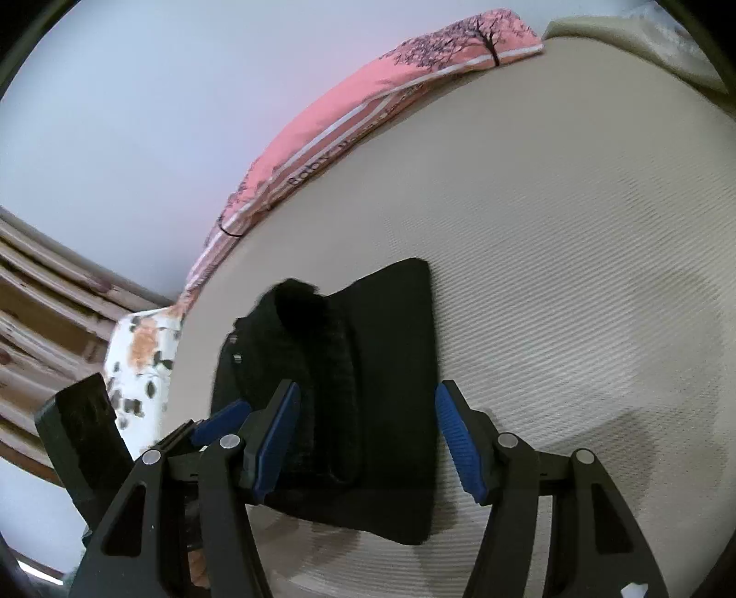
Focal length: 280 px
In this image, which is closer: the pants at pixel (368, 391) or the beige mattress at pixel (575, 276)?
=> The beige mattress.
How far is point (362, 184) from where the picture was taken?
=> 13.0 in.
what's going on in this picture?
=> a gripper with blue pads is over a beige mattress with a folded black garment on it, with a pink pillow and a white flowery one along the far edge.
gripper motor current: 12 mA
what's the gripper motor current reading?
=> 12 mA
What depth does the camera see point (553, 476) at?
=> 2.3 in.
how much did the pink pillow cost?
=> i can't tell its price from a photo.
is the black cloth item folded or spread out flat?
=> folded up
